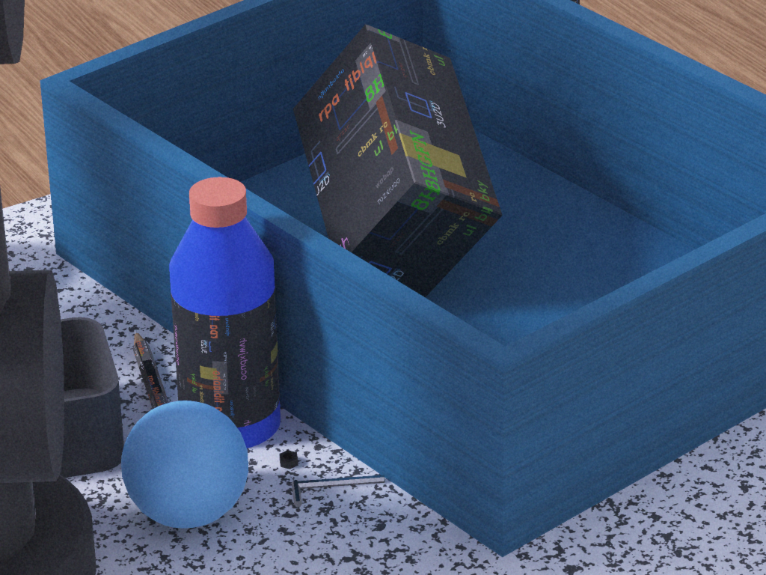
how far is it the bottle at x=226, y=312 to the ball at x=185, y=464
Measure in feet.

0.3

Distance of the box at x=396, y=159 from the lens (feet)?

5.3

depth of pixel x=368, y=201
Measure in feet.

5.3

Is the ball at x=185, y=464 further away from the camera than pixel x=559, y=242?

No

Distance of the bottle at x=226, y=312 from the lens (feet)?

4.9

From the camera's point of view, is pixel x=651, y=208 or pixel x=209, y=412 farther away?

pixel x=651, y=208

